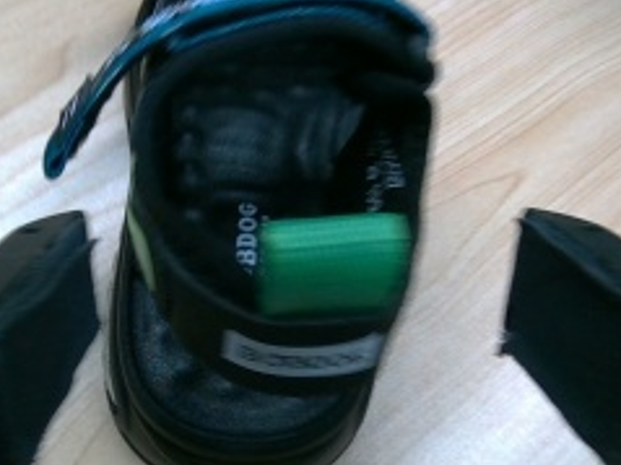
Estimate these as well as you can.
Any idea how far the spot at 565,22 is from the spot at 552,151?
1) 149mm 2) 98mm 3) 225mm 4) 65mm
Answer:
4)
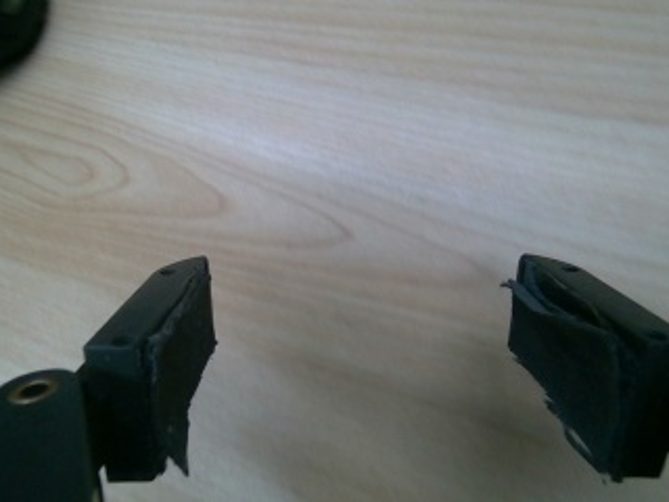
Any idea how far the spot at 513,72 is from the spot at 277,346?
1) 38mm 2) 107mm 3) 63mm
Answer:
2)
